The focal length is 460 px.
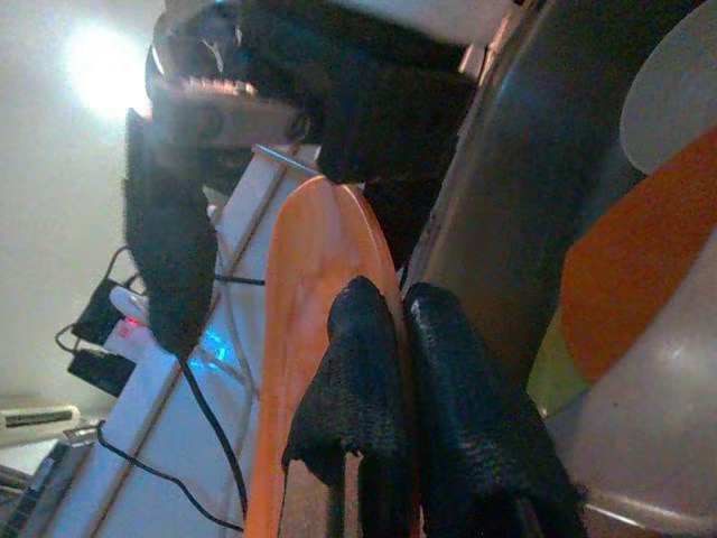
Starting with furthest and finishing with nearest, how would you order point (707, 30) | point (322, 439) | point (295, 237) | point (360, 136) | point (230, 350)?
point (230, 350) > point (707, 30) > point (295, 237) > point (360, 136) > point (322, 439)

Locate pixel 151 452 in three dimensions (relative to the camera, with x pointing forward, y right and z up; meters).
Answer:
(0.466, -0.215, -0.182)

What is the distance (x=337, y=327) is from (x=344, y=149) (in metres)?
0.050

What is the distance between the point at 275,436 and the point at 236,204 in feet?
1.208

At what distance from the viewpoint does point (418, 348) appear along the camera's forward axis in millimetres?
75

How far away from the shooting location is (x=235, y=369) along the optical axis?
0.501 meters

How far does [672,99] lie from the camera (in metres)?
0.406

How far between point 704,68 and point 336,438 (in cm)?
49.7

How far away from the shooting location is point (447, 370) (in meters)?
0.067

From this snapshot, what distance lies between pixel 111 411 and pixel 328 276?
0.403 meters

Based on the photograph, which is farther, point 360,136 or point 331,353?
point 360,136

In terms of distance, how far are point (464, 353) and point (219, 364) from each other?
0.469 metres

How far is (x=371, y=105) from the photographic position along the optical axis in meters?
0.102

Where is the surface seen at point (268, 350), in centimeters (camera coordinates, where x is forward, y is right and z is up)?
(24.6, -5.0, -4.1)

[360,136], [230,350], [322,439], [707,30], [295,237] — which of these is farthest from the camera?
[230,350]

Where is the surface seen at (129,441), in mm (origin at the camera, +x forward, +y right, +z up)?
(462, -236, -169)

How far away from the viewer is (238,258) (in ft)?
1.751

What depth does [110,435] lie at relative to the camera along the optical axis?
1.507 feet

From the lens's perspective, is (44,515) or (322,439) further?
(44,515)

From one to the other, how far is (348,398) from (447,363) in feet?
0.052

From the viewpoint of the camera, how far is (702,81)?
0.394 meters

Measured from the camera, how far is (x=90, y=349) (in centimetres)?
53.1

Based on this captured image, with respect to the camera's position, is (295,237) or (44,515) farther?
(44,515)
